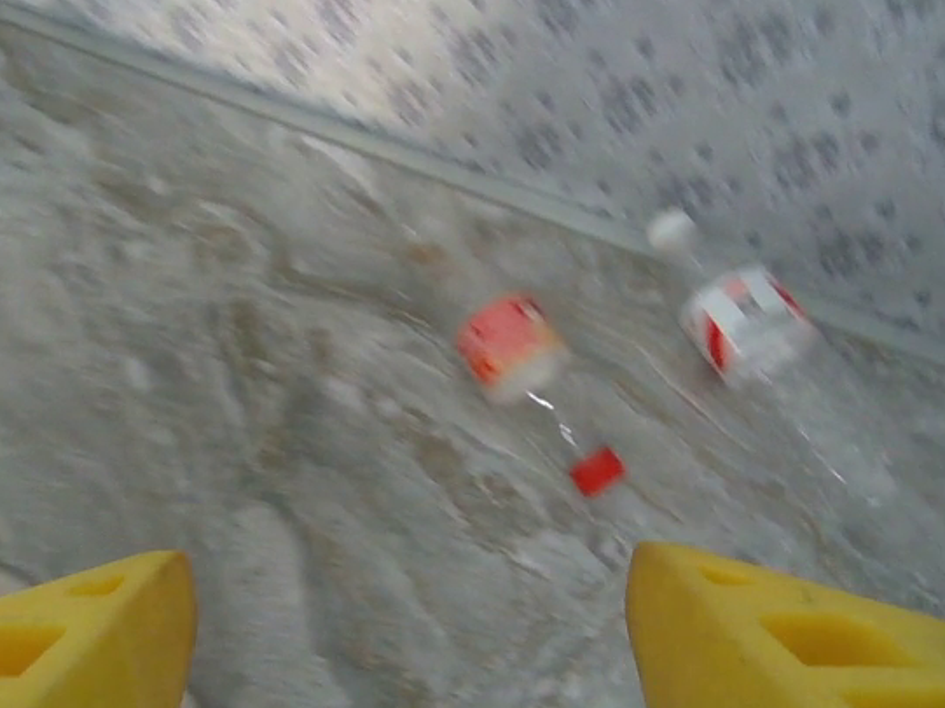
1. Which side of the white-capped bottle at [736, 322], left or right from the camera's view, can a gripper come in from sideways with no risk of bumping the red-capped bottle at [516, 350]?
right
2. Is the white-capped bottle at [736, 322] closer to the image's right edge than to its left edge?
yes
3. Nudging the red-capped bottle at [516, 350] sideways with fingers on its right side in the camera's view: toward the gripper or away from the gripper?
toward the gripper
